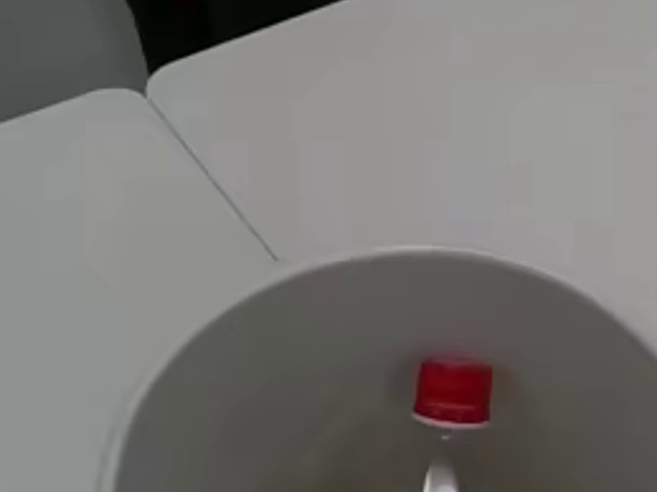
Q1. How far should the jaws open to grab the red cap? [inches]
A1. around 1.2 inches

Q2. Depth reading at the red cap? [inches]
A2. around 16.1 inches

